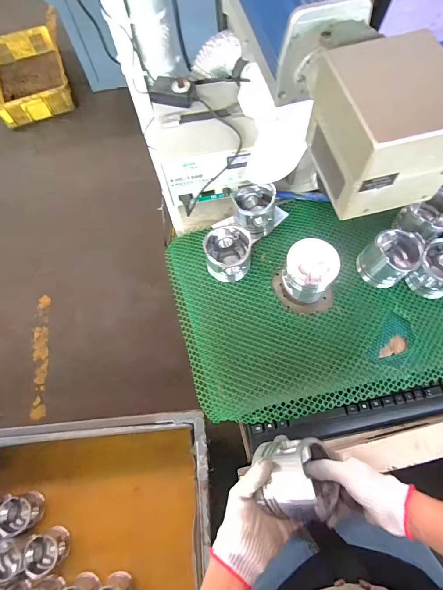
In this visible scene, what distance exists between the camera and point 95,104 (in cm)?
181.6

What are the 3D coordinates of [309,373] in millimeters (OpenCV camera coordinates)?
(160, 143, 586)

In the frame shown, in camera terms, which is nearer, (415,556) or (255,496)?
(255,496)

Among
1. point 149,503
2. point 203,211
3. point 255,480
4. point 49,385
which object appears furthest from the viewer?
point 49,385

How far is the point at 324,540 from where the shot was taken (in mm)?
427

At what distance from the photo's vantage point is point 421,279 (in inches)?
24.26

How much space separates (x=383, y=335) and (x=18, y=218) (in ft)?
5.876

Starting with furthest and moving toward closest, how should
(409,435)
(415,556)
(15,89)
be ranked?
(15,89) > (409,435) > (415,556)

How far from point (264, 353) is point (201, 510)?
0.312 meters

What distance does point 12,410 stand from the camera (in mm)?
1499

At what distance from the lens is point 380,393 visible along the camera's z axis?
58.5 cm

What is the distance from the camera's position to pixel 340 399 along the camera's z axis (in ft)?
1.895

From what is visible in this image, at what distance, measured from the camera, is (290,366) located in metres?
0.594

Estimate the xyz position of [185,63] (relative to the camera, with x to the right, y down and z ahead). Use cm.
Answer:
(-8.4, -54.6, 76.2)

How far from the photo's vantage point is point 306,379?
1.914ft

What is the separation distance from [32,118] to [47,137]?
0.116m

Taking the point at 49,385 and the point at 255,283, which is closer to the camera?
the point at 255,283

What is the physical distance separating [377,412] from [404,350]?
0.445ft

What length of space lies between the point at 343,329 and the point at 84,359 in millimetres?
1274

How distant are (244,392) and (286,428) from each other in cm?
12.6

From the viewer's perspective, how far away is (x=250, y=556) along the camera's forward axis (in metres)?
0.379

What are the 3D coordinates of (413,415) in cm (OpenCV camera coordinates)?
(38.5, 24.1, 64.6)

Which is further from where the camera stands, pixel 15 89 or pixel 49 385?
pixel 15 89
